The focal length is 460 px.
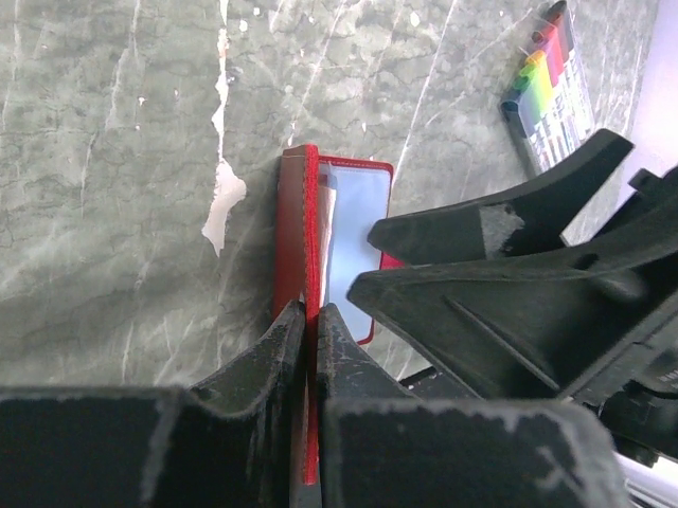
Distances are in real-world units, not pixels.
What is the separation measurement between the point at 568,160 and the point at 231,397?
0.638 feet

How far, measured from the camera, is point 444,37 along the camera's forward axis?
0.271 metres

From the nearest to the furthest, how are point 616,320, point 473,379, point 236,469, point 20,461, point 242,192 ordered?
1. point 20,461
2. point 236,469
3. point 616,320
4. point 473,379
5. point 242,192

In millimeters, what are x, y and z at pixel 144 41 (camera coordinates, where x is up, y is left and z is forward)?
(72, 66, 155)

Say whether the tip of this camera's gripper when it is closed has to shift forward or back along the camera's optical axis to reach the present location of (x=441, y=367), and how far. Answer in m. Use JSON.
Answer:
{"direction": "forward", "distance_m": 0.021}

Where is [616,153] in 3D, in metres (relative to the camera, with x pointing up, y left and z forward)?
(0.043, -0.120, 0.198)

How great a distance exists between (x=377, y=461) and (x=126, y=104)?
15.9 cm

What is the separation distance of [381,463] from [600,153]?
0.683ft

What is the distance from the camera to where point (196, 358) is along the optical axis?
195 mm

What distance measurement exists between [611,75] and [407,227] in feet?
1.370

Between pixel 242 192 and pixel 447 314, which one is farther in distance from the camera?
pixel 242 192

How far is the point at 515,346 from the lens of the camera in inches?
6.37

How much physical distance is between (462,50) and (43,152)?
0.243m

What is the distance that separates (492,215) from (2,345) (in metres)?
0.198

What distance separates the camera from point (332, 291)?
0.222 meters

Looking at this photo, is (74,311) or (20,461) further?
(74,311)

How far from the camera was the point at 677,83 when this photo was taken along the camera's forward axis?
59.5 centimetres

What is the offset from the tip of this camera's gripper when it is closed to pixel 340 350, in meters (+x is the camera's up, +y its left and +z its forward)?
(-0.003, -0.008, -0.047)

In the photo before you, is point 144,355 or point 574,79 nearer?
point 144,355

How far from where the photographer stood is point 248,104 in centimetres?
18.8

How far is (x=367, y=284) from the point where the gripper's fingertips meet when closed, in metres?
0.029

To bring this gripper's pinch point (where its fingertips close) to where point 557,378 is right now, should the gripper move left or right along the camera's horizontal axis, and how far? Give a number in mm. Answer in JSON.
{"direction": "right", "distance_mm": 83}

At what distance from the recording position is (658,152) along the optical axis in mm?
612

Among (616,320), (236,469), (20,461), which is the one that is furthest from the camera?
(616,320)

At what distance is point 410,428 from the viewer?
0.033m

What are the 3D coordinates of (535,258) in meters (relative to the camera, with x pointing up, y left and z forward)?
(-0.002, -0.066, 0.155)

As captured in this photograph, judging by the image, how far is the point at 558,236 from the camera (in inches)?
8.42
